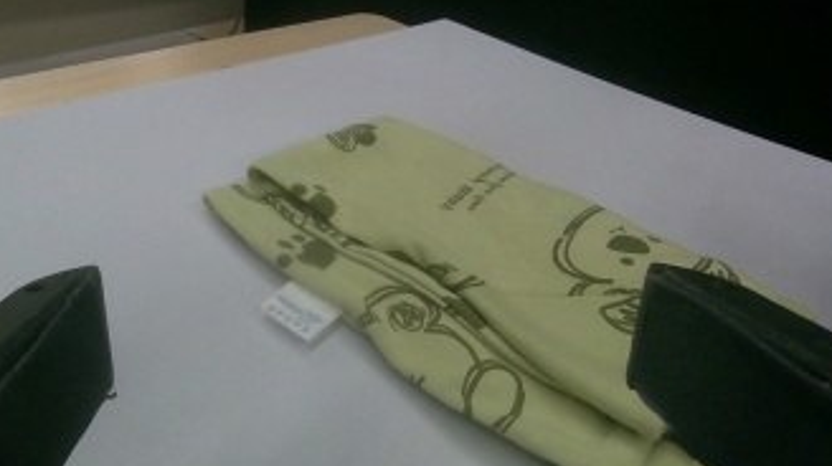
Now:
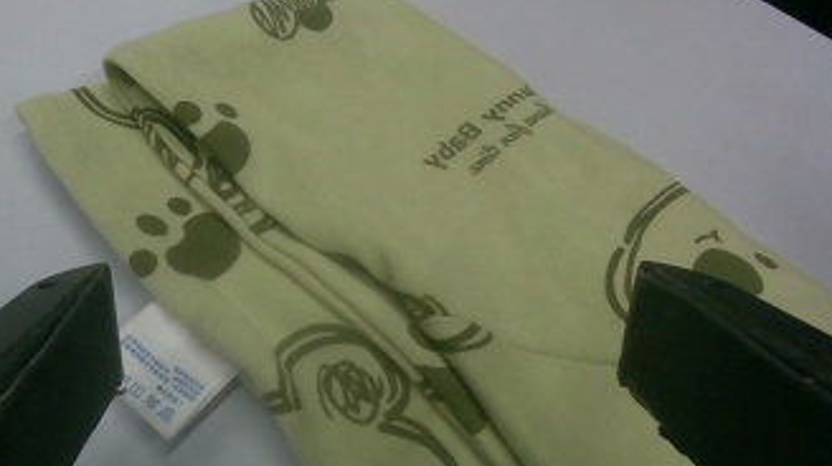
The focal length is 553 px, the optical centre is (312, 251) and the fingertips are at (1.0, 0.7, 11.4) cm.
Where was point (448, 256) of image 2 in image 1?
[457, 249]
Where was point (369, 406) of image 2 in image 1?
[417, 322]
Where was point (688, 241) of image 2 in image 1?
[605, 233]
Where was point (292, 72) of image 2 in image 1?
[355, 167]
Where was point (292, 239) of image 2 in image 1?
[365, 247]
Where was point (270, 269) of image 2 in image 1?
[354, 263]
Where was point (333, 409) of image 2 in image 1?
[397, 326]
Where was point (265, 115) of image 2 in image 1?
[342, 189]
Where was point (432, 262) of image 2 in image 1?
[447, 251]
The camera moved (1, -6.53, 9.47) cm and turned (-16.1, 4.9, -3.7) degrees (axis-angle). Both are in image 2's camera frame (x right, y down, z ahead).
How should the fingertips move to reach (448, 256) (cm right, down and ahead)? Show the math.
Same point in image 1: (457, 249)
Lens distortion: small
Without the rotation = (457, 249) rotated by (16.1, -4.9, 3.7) degrees = (417, 99)
Disparity in y = 99 - 256 = -157 px
Pixels from centre = 99 - 251 = -152 px
Depth = (focal length * move down - pixels from centre * move ahead) / disparity = (553 * (-6.53) - (-152) * 9.47) / (-157) = (-3611.09 - (-1439.44)) / (-157) = -2171.65 / (-157) = 13.8 cm
Right of the camera = (x - centre x) * depth / focal length = (448 - 312) * 13.8 / 553 = 3.4 cm
Down from the camera = (y - centre y) * depth / focal length = (256 - 251) * 13.8 / 553 = 0.1 cm
From the fingertips = (right, down, depth) - fingertips = (3.4, 0.1, 13.8) - (1.0, 0.7, 11.4) = (2.4, -0.6, 2.4) cm
Between the fingers? no
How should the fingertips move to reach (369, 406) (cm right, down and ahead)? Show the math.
Same point in image 1: (417, 322)
Lens distortion: small
Without the rotation = (417, 322) rotated by (16.1, -4.9, 3.7) degrees = (369, 171)
Disparity in y = 171 - 406 = -235 px
Pixels from centre = 171 - 251 = -80 px
Depth = (focal length * move down - pixels from centre * move ahead) / disparity = (553 * (-6.53) - (-80) * 9.47) / (-235) = (-3611.09 - (-757.6)) / (-235) = -2853.49 / (-235) = 12.1 cm
Right of the camera = (x - centre x) * depth / focal length = (369 - 312) * 12.1 / 553 = 1.2 cm
Down from the camera = (y - centre y) * depth / focal length = (406 - 251) * 12.1 / 553 = 3.4 cm
From the fingertips = (right, down, depth) - fingertips = (1.2, 3.4, 12.1) - (1.0, 0.7, 11.4) = (0.2, 2.7, 0.7) cm
Between the fingers? no
